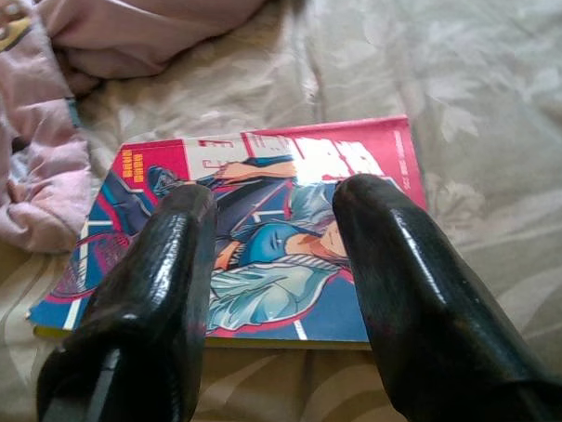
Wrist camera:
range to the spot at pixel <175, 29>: 306 mm.
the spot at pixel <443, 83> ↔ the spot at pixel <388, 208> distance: 207 mm.
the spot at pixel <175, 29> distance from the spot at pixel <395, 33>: 180 mm.
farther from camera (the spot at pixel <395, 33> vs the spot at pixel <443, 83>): The spot at pixel <395, 33>.
